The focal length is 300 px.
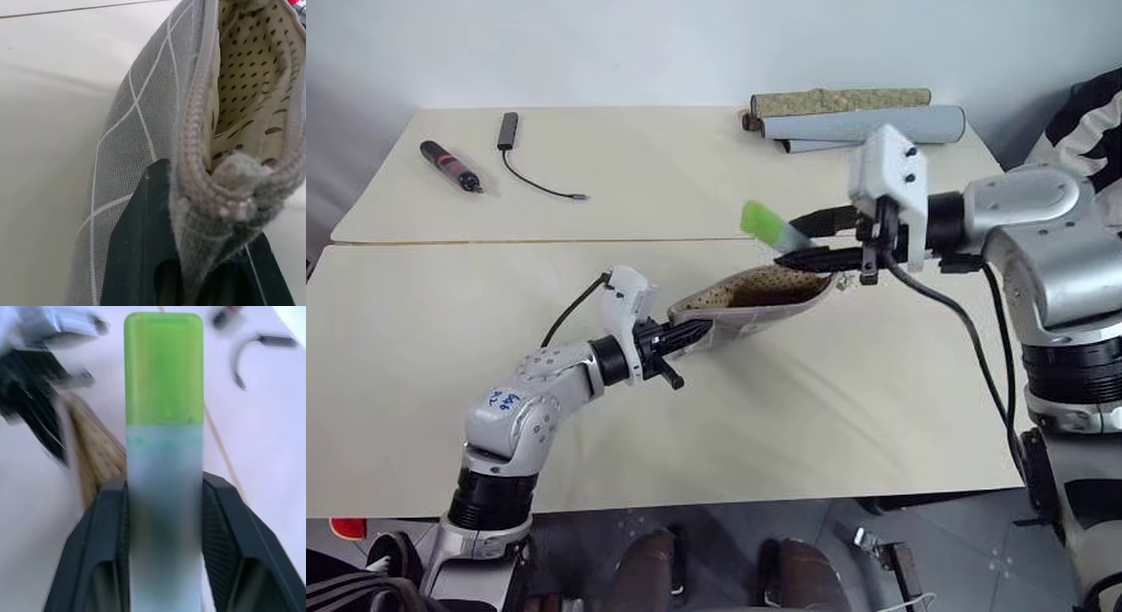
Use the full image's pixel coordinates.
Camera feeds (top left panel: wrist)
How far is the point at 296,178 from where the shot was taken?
0.195 ft

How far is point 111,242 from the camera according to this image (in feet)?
0.209

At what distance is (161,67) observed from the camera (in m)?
0.118

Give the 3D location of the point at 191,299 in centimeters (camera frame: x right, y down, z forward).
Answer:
(0.8, 3.1, 6.4)

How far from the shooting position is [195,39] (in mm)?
84

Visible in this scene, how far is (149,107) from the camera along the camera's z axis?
116 mm

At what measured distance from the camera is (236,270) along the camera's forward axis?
0.060 meters

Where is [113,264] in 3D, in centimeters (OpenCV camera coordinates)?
(-0.8, 2.2, 5.9)

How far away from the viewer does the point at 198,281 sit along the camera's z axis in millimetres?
61

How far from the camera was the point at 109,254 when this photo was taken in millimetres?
62

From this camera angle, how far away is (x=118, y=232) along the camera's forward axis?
0.064m

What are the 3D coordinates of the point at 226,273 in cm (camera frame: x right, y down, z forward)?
(1.5, 2.4, 6.1)
